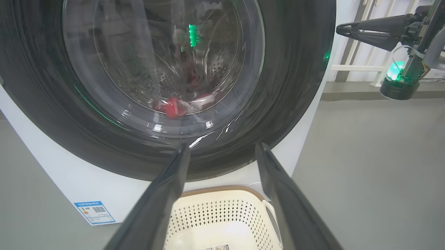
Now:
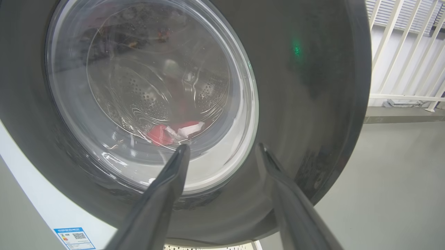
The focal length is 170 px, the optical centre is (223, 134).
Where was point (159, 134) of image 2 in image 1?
[172, 107]
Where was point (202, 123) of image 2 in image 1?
[216, 93]
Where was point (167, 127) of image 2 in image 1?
[180, 100]
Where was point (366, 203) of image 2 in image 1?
[386, 180]
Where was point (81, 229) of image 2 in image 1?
[100, 203]
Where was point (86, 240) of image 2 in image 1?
[105, 214]
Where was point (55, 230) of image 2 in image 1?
[76, 204]
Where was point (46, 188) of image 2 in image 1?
[62, 162]
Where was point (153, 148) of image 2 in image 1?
[167, 120]
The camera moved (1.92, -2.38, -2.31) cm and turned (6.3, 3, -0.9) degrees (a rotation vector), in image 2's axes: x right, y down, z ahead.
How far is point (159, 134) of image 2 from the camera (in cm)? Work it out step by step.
Match in image 1: (172, 107)
Lens distortion: small
With the camera's turn undone = (172, 107) rotated by (-6.3, -3, 0.9) degrees = (163, 125)
Parallax in y = 125 - 134 = -9 px, too small to triangulate
Depth ≈ 41.1 cm
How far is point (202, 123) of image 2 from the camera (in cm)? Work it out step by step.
Match in image 1: (216, 93)
Lens distortion: small
With the camera's turn undone = (216, 93) rotated by (-6.3, -3, 0.9) degrees = (208, 112)
Parallax in y = 112 - 123 = -11 px
Pixels from centre = 112 - 134 = -22 px
Depth = (focal length * move down - pixels from centre * move ahead) / parallax = (170 * (-2.38) - (-22) * (-2.31)) / (-11) = (-404.6 - 50.82) / (-11) = -455.42 / (-11) = 41.4 cm
